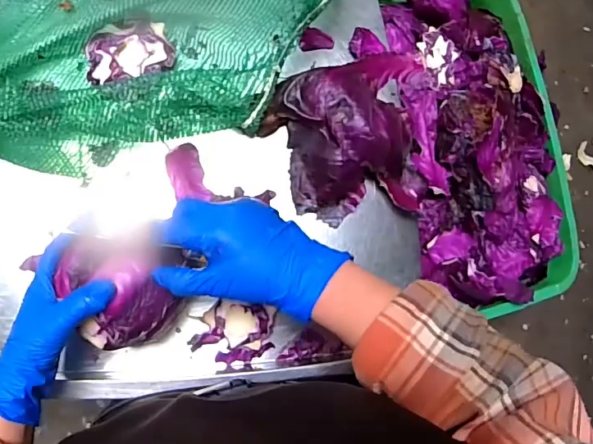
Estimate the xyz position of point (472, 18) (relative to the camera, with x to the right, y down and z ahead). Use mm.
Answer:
(339, -349, 828)

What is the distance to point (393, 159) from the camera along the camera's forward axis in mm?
508

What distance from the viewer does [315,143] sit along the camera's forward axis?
0.509 meters

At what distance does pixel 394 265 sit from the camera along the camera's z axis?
52.7 cm

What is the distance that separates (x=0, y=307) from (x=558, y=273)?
85.4 centimetres

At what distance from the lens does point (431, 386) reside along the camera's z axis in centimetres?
32.9

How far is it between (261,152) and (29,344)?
284mm

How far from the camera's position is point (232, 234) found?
357mm

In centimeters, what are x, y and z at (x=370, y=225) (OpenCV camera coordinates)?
(7.9, 0.4, 52.9)

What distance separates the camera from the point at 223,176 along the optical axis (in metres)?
0.491

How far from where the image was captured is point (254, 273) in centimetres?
35.7

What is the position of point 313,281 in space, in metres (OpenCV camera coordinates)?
(0.013, 0.042, 0.359)

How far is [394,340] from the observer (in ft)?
1.116

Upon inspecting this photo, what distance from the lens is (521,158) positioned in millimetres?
784

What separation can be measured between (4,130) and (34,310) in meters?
0.177
